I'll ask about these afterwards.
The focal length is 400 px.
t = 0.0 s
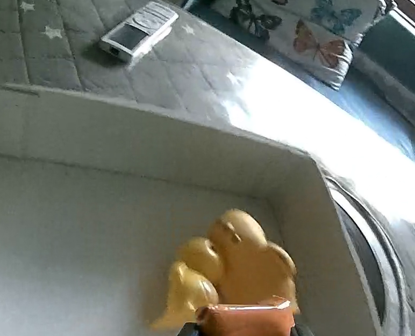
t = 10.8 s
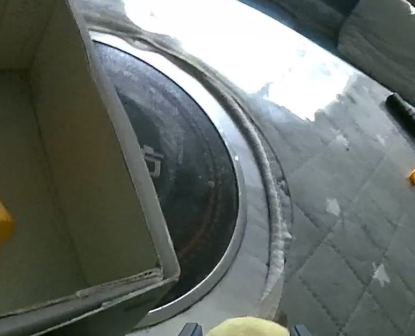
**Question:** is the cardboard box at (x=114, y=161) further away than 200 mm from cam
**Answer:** no

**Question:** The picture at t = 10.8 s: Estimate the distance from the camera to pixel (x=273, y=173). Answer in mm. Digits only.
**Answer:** 314

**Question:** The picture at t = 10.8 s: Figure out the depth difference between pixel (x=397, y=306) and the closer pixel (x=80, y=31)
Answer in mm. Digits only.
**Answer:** 107

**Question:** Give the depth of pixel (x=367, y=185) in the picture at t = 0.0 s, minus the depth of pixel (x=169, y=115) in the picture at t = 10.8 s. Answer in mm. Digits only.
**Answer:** 218

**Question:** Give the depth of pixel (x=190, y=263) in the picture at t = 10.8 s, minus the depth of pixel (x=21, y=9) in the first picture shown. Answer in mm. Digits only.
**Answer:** -204

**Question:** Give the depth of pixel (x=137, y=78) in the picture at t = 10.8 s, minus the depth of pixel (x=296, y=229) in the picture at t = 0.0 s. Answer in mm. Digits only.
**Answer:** -46

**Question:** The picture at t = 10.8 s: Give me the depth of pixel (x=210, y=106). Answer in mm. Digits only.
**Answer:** 331

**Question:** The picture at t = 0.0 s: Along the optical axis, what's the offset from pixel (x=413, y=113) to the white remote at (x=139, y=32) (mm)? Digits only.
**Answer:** -1343

